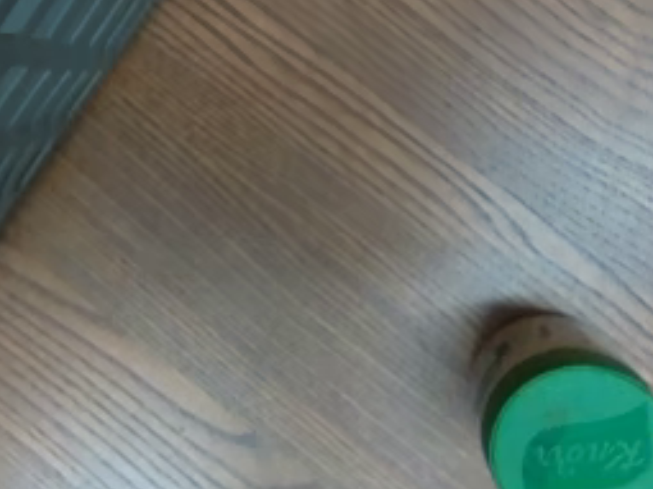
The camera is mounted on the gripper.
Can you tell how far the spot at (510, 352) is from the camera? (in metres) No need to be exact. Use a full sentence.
The spot at (510, 352) sits 0.35 metres from the camera.
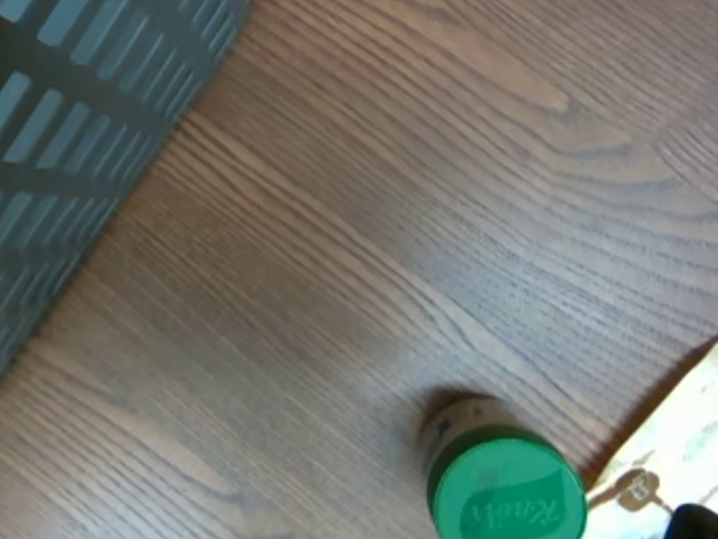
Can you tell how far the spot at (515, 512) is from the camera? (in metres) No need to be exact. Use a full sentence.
The spot at (515, 512) sits 0.30 metres from the camera.
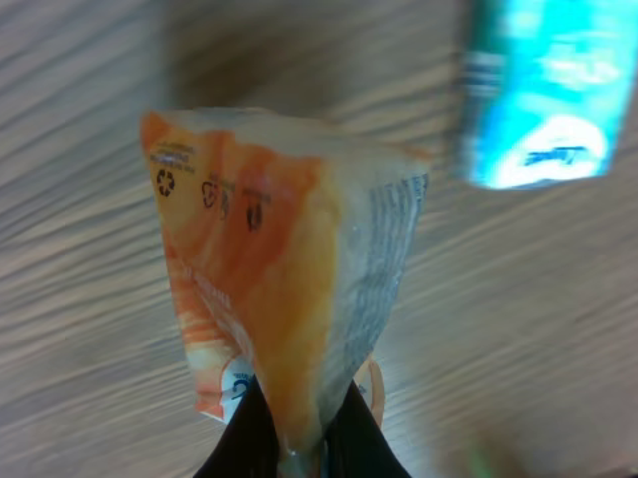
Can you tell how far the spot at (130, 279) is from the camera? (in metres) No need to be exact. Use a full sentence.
The spot at (130, 279) sits 0.19 metres from the camera.
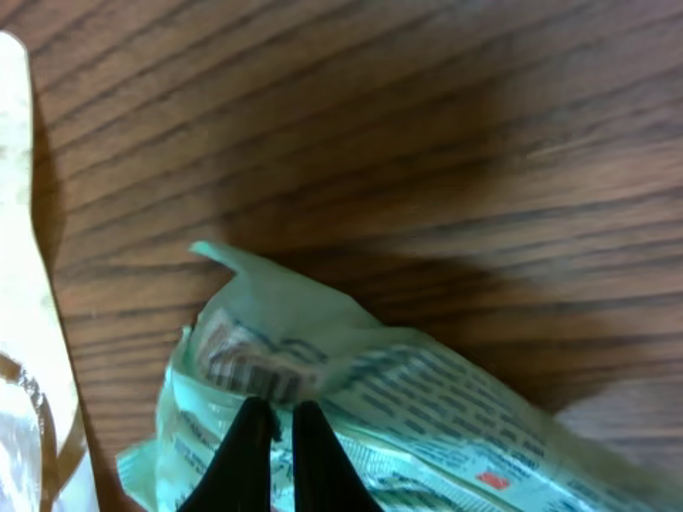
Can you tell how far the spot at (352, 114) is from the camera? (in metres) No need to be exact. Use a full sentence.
The spot at (352, 114) sits 0.10 metres from the camera.
